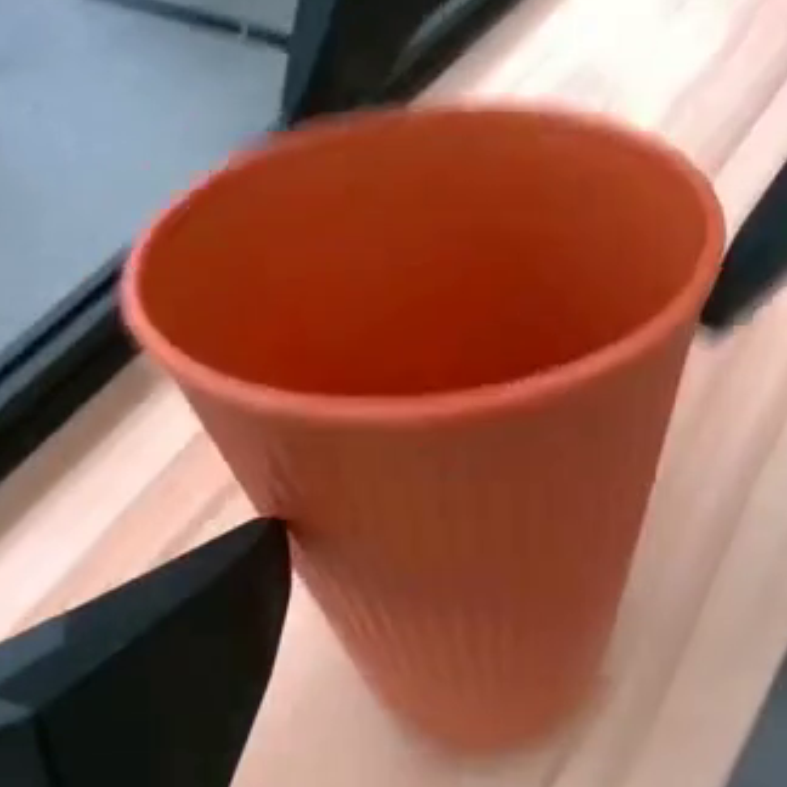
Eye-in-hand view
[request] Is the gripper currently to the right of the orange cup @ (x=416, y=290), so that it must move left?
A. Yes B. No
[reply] A
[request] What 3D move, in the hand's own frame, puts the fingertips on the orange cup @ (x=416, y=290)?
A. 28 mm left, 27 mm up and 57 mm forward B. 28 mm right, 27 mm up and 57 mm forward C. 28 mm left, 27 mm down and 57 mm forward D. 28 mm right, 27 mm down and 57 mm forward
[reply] A
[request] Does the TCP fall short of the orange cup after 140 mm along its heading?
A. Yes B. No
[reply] B
